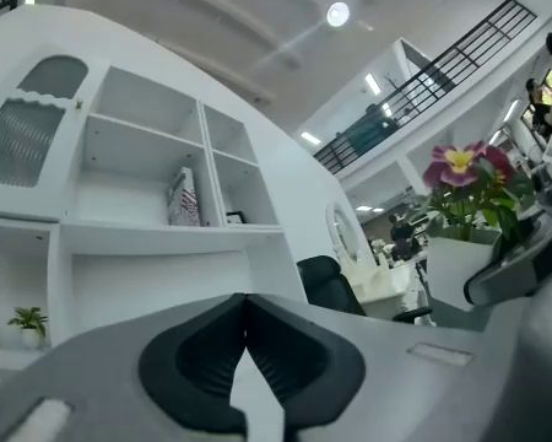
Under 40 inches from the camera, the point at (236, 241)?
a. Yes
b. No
a
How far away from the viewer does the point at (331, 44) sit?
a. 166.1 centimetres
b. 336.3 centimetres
b
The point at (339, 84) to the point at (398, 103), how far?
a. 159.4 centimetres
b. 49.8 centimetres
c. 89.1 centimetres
a
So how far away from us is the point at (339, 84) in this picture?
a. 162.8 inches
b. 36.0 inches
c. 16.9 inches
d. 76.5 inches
a
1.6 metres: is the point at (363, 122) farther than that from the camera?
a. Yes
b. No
a
